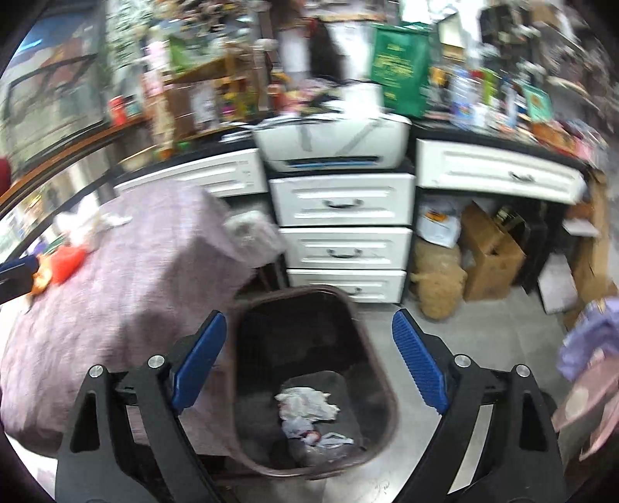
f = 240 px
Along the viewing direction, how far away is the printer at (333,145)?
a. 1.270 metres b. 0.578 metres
b.

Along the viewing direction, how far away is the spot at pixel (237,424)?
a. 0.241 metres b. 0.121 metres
a.

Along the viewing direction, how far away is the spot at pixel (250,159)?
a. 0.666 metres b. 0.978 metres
a.

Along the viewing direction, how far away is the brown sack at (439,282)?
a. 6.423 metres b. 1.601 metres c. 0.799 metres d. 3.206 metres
c.

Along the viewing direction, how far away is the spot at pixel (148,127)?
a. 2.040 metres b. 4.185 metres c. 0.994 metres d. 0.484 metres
c.

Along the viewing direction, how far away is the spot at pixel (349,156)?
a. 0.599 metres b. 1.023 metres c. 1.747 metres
a.

